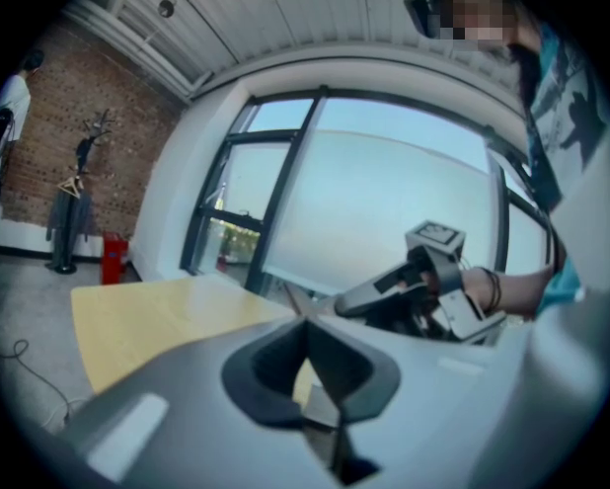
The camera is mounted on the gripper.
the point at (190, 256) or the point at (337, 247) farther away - The point at (190, 256)
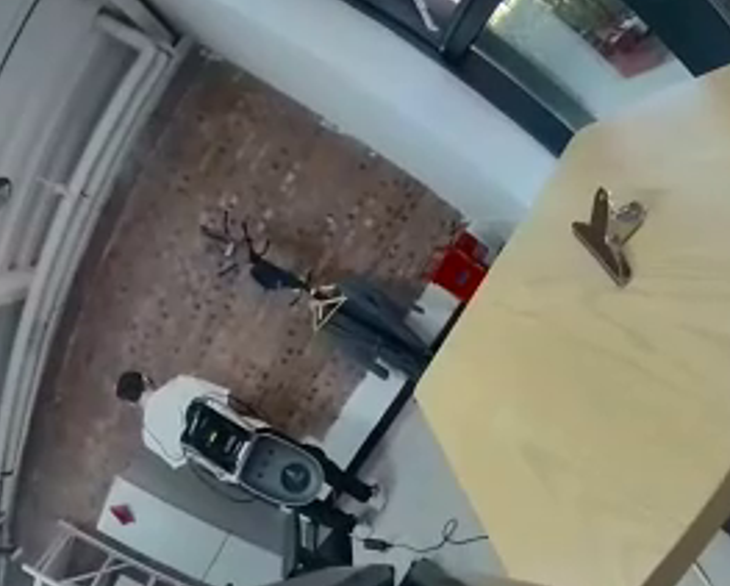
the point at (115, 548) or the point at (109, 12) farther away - The point at (115, 548)
